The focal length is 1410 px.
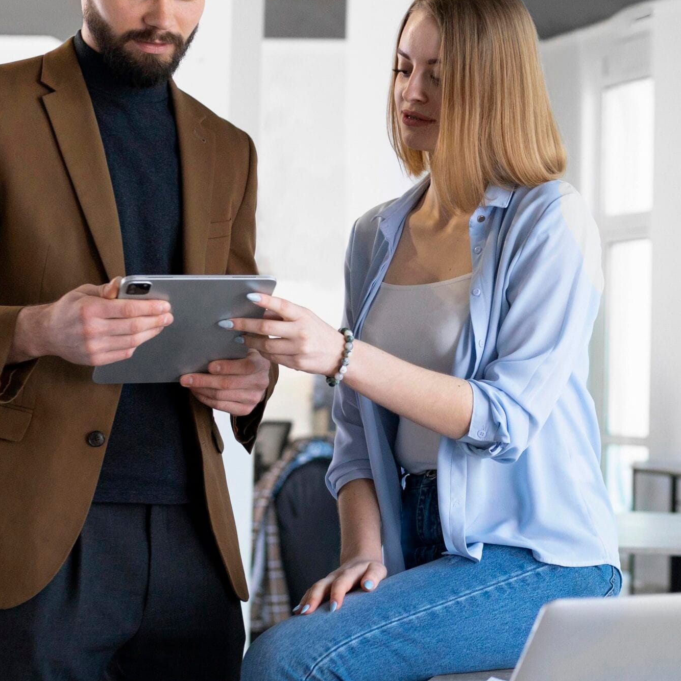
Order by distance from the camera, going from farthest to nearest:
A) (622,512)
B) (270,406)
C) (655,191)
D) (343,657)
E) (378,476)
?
(270,406)
(655,191)
(622,512)
(378,476)
(343,657)

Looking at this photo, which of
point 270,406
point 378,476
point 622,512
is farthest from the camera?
point 270,406

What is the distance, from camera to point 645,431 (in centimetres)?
985

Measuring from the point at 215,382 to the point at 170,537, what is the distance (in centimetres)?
22

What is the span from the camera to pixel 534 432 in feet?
5.63

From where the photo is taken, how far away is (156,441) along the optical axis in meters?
1.75

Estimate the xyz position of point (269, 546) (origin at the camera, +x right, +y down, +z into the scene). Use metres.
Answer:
(-0.16, 0.47, 3.20)

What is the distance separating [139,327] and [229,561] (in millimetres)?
445

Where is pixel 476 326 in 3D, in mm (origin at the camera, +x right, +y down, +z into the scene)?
(170, -17, 1777)

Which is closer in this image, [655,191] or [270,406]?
[655,191]

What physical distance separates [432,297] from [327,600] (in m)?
0.42

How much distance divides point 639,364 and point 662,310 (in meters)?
0.72

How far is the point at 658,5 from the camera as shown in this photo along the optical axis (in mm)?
9380

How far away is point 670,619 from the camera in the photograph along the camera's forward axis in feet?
3.50

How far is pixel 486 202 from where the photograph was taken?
5.98ft

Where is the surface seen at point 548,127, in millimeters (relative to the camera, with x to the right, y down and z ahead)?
(273, -279, 1864)

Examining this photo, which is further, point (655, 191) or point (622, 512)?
point (655, 191)

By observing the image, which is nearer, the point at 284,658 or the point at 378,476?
the point at 284,658

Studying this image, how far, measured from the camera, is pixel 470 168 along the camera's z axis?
181cm

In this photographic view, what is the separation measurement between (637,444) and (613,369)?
0.65 m

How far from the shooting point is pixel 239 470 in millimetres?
4216

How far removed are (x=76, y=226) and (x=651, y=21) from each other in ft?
27.9

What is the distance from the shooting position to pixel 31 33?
36.6ft
